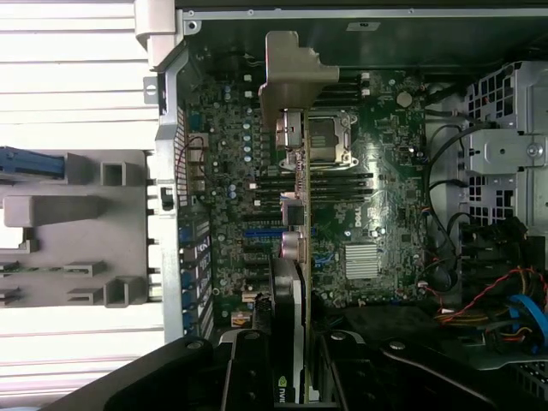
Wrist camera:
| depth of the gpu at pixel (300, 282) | 134 mm. |
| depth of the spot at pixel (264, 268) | 441 mm. |
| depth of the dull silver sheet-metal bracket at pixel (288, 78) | 121 mm. |
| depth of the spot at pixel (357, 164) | 439 mm. |
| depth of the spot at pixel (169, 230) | 287 mm. |
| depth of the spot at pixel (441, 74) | 447 mm. |
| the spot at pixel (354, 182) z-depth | 438 mm. |
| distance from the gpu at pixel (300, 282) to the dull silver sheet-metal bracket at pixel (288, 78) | 78 mm. |
